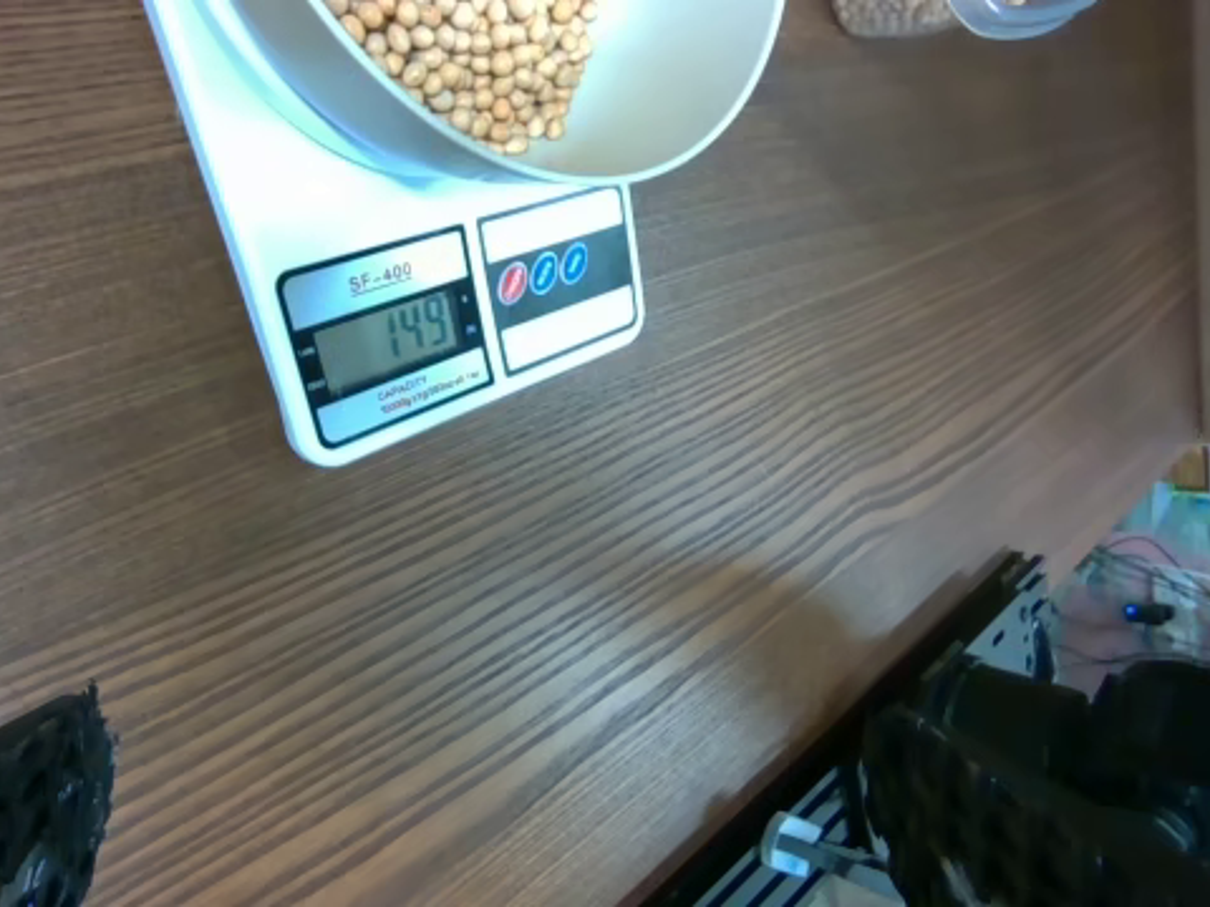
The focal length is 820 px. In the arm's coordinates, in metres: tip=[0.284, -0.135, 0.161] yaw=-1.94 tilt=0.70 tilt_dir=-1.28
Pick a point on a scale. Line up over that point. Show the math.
Scale: at (442, 288)
Going straight down, the gripper lands at: (176, 540)
Gap right in the image ≈ 0.079 m
Gap up in the image ≈ 0.079 m
Image right, in the arm's axes = (cos(yaw), sin(yaw)) = (cos(-1.94), sin(-1.94)) = (-0.361, -0.933)
Image up, in the arm's axes = (-sin(yaw), cos(yaw)) = (0.933, -0.361)
Move = gap right · image right + gap up · image up = 0.079 · (-0.361, -0.933) + 0.079 · (0.933, -0.361) = (0.045, -0.102) m
Goal = tip + move = (0.284, -0.135) + (0.045, -0.102) = (0.329, -0.237) m
Length of the move = √(0.045² + (-0.102)²) = 0.111 m
Lined up before the move (within 0.02 m)? 0.111 ≥ 0.02, so no
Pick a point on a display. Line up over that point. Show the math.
Display: at (397, 338)
Going straight down, the gripper lands at: (176, 540)
Gap right in the image ≈ 0.063 m
Gap up in the image ≈ 0.062 m
Image right, in the arm's axes = (cos(yaw), sin(yaw)) = (cos(-1.94), sin(-1.94)) = (-0.361, -0.933)
Image up, in the arm's axes = (-sin(yaw), cos(yaw)) = (0.933, -0.361)
Move = gap right · image right + gap up · image up = 0.063 · (-0.361, -0.933) + 0.062 · (0.933, -0.361) = (0.035, -0.081) m
Goal = tip + move = (0.284, -0.135) + (0.035, -0.081) = (0.319, -0.216) m
Length of the move = √(0.035² + (-0.081)²) = 0.088 m
Lined up before the move (within 0.02 m)? 0.088 ≥ 0.02, so no
